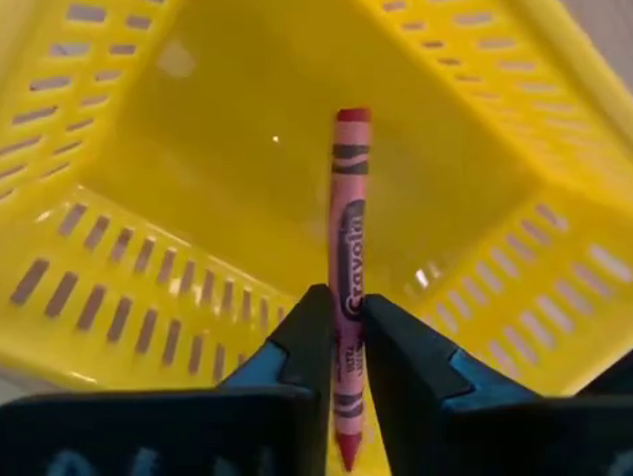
Which way must the yellow bin at (147, 193) move, left or right in the image, to line up with the gripper?
=> Right.
From the camera's view, to reach the reddish-pink crayon, which way must the yellow bin at (147, 193) travel horizontally?
=> Right.
Considering only up and down in the image, which one takes the gripper away from the reddish-pink crayon?
=> Down.
If the gripper has to get closer to the yellow bin at (147, 193), which way should it move vertically in the image, down or up?
=> Up.
